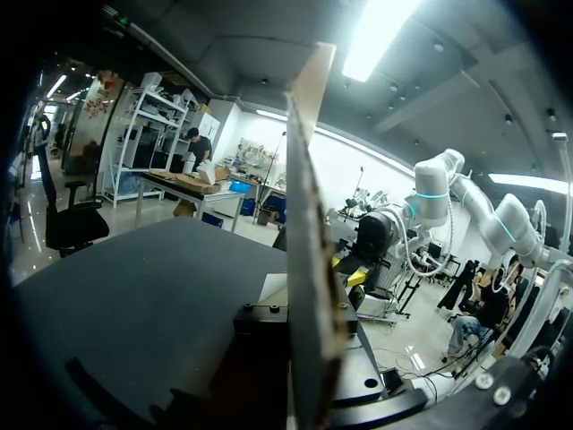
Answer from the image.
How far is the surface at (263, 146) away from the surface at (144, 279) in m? 4.74
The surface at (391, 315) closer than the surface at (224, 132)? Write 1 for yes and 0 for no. 1
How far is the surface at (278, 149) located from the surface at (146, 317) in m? 4.75
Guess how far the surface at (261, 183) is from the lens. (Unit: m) 4.33
